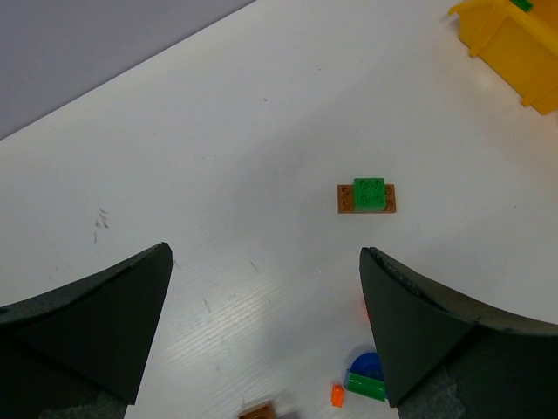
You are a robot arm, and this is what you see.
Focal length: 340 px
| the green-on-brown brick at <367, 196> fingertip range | 0.230 metres |
